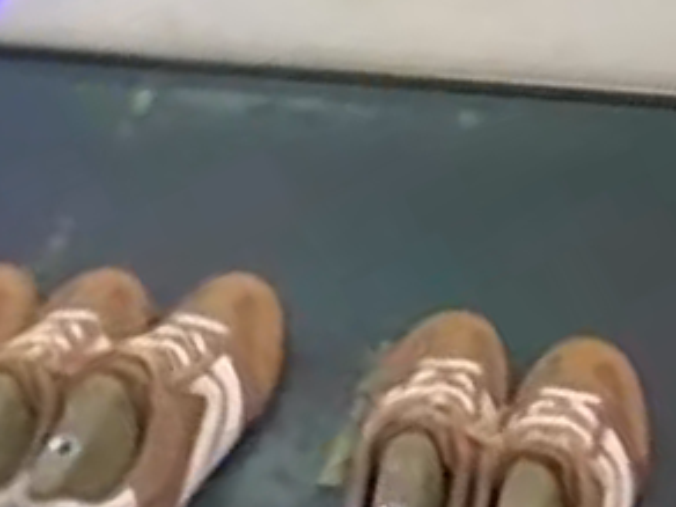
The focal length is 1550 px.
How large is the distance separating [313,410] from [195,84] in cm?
40.1

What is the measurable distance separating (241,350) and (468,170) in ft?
0.983

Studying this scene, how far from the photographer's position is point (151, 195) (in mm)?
1314

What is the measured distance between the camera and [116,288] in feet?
3.521

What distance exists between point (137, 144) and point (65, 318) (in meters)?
0.314

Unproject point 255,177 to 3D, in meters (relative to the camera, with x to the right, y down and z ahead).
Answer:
(-0.067, -0.063, 1.300)

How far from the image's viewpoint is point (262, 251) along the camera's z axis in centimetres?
130.8

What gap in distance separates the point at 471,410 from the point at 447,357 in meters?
0.067

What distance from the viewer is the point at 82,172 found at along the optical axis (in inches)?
51.86

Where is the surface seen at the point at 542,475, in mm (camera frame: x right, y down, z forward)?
(110, 120, 829)

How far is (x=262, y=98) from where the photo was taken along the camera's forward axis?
4.212 ft

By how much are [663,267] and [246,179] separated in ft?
1.172

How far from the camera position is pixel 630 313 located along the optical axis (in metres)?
1.189

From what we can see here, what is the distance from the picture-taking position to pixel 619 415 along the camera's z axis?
0.927m

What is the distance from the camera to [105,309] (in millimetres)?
1064

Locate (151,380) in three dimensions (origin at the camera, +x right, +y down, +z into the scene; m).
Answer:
(-0.109, 0.075, 0.929)

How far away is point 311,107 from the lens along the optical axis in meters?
1.274
